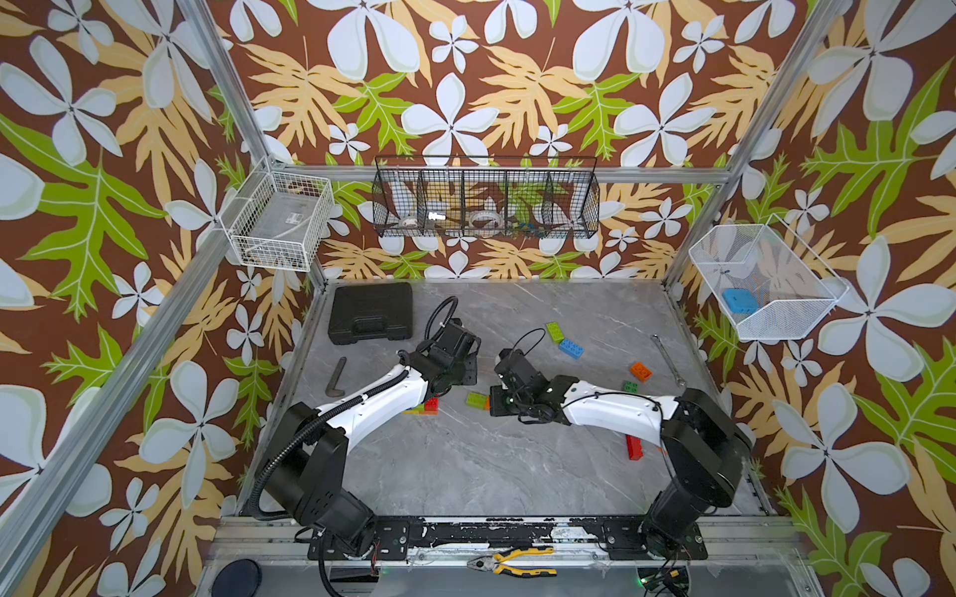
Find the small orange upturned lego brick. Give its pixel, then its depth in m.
(638, 369), 1.000 m
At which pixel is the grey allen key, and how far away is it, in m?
(331, 389), 0.972 m
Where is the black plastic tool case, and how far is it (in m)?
(354, 316), 1.059 m
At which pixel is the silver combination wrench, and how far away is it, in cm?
(655, 336), 108.6 cm
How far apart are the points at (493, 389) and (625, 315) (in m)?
0.582
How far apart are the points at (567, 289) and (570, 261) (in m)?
0.093
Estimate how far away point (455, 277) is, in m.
1.265
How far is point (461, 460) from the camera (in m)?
0.864
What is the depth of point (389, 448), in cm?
88.2
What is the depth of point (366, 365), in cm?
103.0
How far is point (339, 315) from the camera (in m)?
1.068
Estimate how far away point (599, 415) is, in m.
0.569
